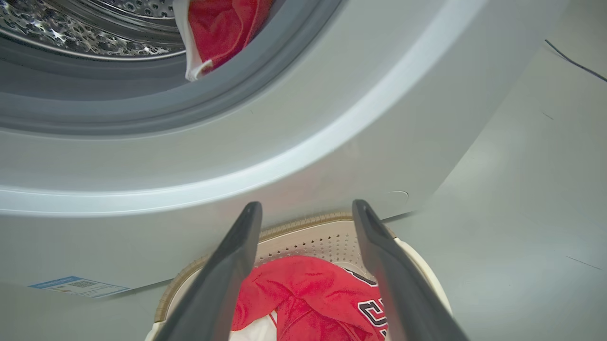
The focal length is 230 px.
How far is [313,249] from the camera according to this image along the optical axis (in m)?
0.29

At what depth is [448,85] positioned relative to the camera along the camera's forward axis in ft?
0.50

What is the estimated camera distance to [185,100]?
0.15 meters

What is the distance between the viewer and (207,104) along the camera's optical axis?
0.15 metres

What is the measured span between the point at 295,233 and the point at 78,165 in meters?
0.21

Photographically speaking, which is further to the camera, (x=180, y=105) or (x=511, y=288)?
(x=511, y=288)

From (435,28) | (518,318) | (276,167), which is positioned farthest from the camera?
(518,318)

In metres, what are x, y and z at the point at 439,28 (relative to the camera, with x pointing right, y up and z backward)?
(0.074, 0.085, -0.121)

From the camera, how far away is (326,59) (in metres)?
0.14

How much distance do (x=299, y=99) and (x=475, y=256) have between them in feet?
1.47

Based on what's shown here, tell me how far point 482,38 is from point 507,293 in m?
0.46

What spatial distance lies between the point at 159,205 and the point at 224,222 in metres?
0.07

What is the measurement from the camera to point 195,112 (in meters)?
0.15

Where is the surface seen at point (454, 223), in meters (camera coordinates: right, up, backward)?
(0.290, -0.078, -0.440)

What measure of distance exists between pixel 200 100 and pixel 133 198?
119 millimetres

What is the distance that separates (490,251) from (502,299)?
0.276 feet

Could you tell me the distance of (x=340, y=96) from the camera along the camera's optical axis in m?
0.15

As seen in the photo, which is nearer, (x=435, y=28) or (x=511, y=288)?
(x=435, y=28)

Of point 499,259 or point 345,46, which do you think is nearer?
point 345,46

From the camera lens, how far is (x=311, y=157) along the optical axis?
0.645ft

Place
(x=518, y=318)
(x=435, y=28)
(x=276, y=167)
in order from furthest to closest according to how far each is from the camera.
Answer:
(x=518, y=318) > (x=276, y=167) > (x=435, y=28)

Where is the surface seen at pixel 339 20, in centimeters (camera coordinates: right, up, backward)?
(1.9, 8.8, -12.1)

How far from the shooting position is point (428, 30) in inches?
4.85
